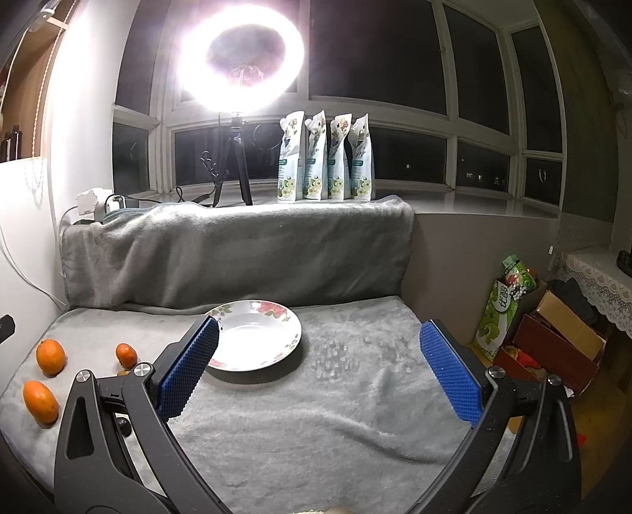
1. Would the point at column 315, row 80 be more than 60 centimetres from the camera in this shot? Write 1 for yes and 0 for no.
1
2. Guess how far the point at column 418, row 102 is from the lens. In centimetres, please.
113 centimetres.
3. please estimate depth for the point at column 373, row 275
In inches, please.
19 inches.
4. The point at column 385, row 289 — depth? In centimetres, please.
50 centimetres.
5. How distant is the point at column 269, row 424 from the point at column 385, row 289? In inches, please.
14 inches.
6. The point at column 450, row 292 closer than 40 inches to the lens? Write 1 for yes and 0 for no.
1
